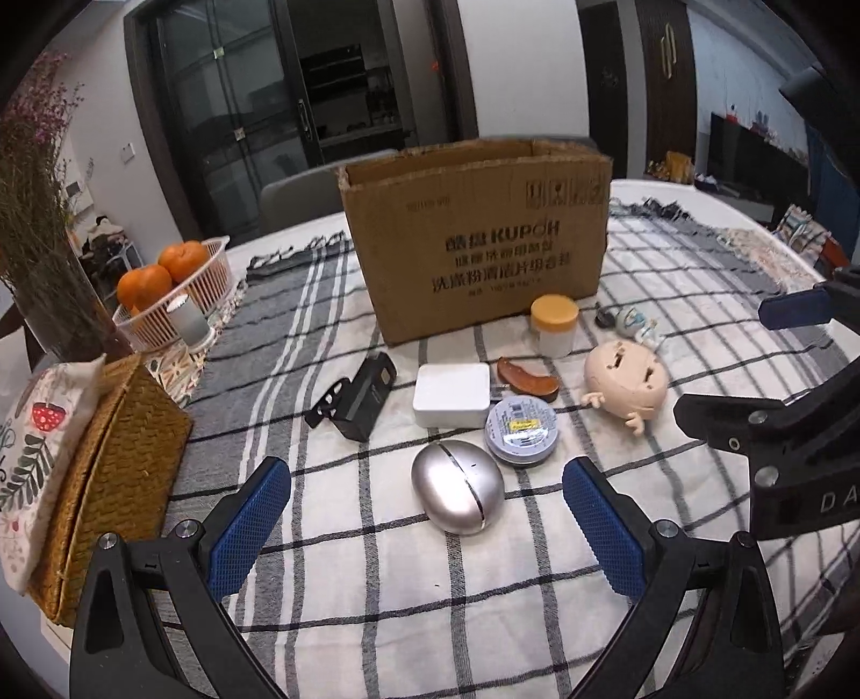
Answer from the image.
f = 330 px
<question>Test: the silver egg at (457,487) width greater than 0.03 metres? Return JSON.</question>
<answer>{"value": true}</answer>
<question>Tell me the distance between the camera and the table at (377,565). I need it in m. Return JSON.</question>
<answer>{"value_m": 0.172}</answer>
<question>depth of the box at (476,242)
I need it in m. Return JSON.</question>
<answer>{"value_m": 0.250}</answer>
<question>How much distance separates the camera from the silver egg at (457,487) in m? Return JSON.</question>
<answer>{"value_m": 0.174}</answer>
